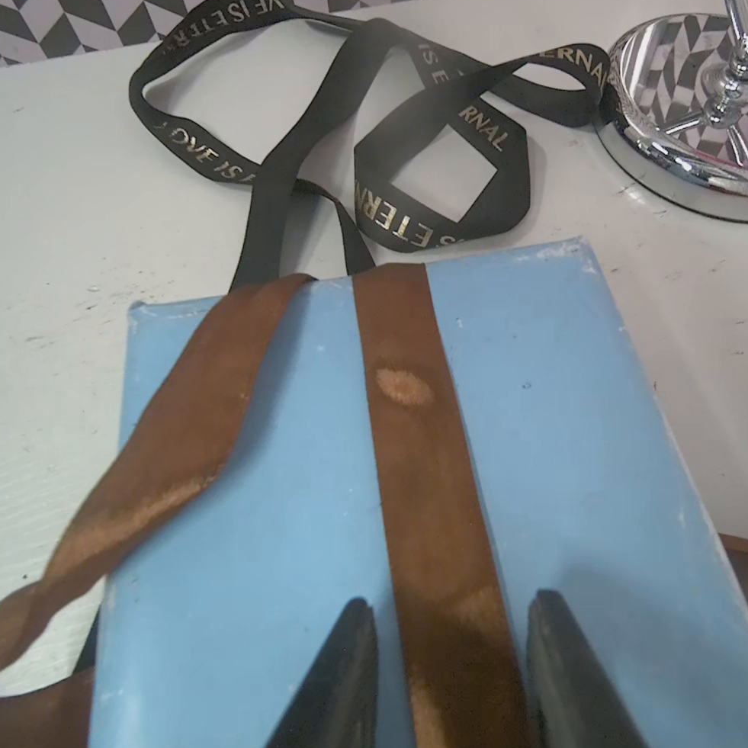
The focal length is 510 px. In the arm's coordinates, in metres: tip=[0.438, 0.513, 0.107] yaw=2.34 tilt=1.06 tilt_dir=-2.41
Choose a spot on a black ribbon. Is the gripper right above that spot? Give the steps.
Black ribbon: at (392, 218)
Going straight down, the gripper lands at: (439, 624)
Error right in the picture ≈ -0.011 m
Error up in the picture ≈ 0.173 m
Picture right, in the arm's axes = (cos(yaw), sin(yaw)) = (cos(2.34), sin(2.34)) = (-0.696, 0.718)
Picture up, in the arm's axes = (-sin(yaw), cos(yaw)) = (-0.718, -0.696)
Move = error right · picture right + error up · picture up = -0.011 · (-0.696, 0.718) + 0.173 · (-0.718, -0.696) = (-0.117, -0.128) m
Goal = tip + move = (0.438, 0.513) + (-0.117, -0.128) = (0.321, 0.385) m
Length of the move = √((-0.117)² + (-0.128)²) = 0.173 m
Lined up (within 0.02 m)? 0.173 ≥ 0.02, so no
